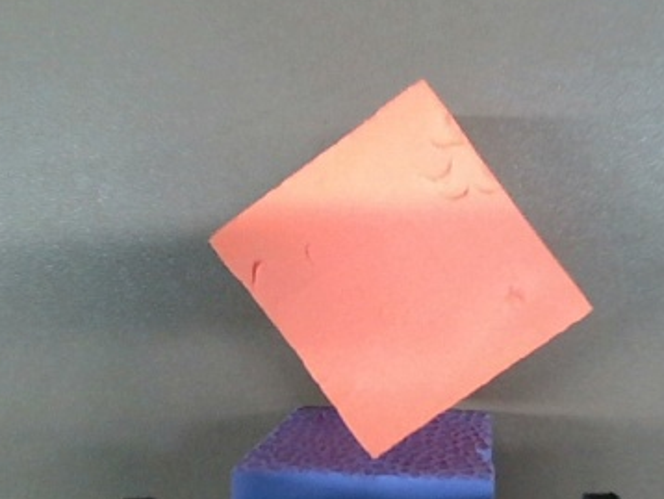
Prompt: Give the depth of pixel (336, 108) relative to the camera. (in centimeters) Roughly is fine.
Response: 22 centimeters

Prompt: Give the depth of pixel (41, 475) relative to the camera. (in centimeters) Roughly is fine.
Response: 24 centimeters

Prompt: Give the depth of pixel (444, 327) relative to the camera. (in centimeters) Roughly is fine.
Response: 15 centimeters

